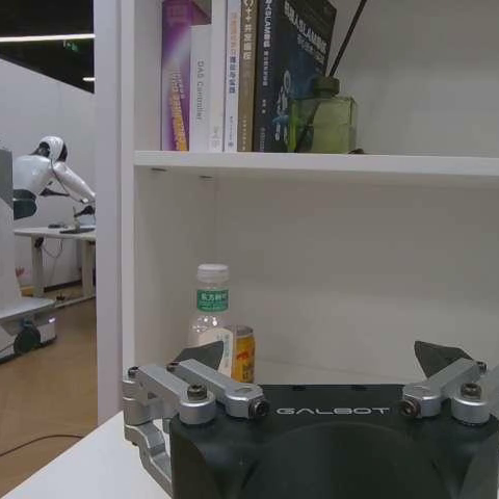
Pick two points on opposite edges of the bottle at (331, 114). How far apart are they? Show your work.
True span ≈ 9.3 cm
Opposite edges: (289, 114), (356, 114)
Span in the image = 356 - 289 = 67 px
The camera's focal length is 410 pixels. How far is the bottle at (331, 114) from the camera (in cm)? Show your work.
Distance = focal length · true span / span in the image = 410 · 9.3 / 67 = 56.9 cm
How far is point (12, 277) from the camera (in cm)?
253.3
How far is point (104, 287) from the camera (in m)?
0.825
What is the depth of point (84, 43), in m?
5.909
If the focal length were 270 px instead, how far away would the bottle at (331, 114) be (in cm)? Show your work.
Distance = focal length · true span / span in the image = 270 · 9.3 / 67 = 37.5 cm
